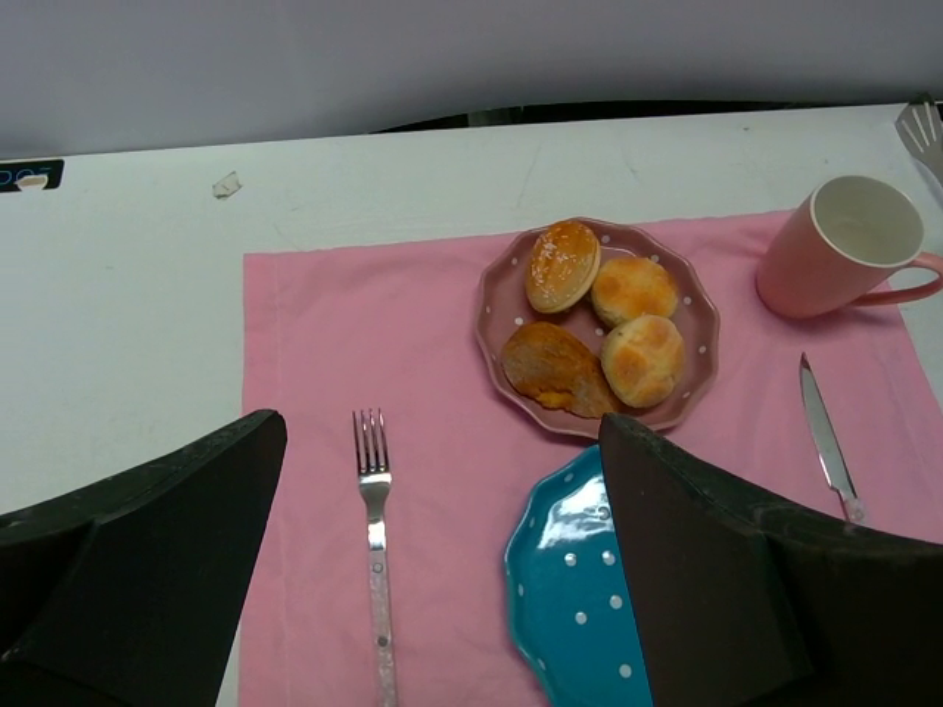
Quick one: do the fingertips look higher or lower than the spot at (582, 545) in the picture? higher
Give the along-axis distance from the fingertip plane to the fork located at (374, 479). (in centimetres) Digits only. 11.8
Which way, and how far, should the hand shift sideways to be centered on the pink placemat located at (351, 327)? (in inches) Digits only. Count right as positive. -3.3
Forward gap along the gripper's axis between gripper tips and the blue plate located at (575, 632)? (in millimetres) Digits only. 20
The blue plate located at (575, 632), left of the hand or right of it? right
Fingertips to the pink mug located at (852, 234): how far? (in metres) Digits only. 0.436
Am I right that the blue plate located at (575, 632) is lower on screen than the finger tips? yes
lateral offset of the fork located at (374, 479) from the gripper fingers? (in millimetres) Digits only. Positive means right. -58
